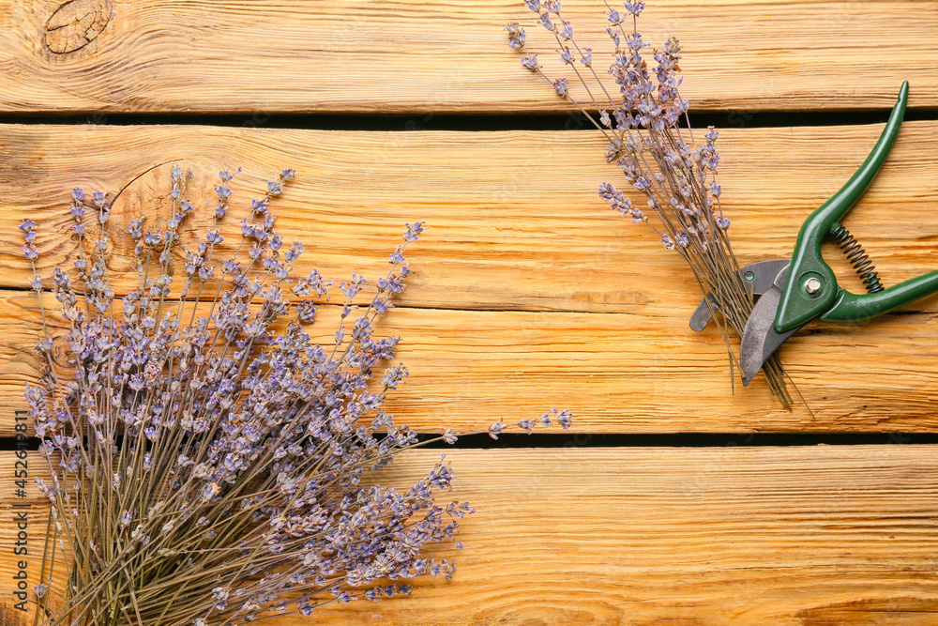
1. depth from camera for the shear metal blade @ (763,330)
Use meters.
0.378 m
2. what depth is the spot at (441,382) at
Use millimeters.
400 mm
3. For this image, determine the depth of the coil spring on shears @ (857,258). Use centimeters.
38.8 cm
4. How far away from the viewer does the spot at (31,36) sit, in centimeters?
41.7 cm
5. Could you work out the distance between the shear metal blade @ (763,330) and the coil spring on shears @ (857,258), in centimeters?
6.4 cm
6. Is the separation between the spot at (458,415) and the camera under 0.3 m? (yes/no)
no
